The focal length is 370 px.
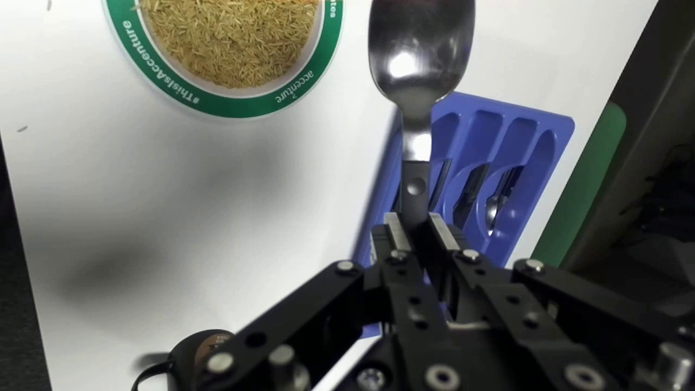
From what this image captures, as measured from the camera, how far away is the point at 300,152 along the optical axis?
0.389 meters

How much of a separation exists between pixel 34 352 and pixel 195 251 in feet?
4.087

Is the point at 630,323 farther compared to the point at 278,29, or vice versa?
the point at 278,29

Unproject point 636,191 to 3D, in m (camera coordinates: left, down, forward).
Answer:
(-1.186, -0.014, 1.497)

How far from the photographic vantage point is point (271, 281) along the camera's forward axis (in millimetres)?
453

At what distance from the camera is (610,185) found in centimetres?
137.9

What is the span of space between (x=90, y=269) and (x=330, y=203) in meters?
0.247

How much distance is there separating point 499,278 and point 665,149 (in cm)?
179.2

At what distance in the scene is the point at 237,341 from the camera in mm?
89

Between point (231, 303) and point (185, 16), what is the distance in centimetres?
31.3

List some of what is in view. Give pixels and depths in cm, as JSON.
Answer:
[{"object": "tray", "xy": [557, 124], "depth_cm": 48.4}, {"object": "metal spoon", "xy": [421, 52], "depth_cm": 15.1}]

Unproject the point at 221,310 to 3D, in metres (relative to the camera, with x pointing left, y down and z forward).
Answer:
(0.142, 0.136, 0.439)

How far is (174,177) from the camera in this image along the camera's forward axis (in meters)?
0.342

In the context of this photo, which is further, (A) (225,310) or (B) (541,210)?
(B) (541,210)

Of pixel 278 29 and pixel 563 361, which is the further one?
pixel 278 29

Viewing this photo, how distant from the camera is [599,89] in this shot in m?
0.563

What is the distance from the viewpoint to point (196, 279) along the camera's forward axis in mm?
404

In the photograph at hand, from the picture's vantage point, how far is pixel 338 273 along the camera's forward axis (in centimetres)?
11.7
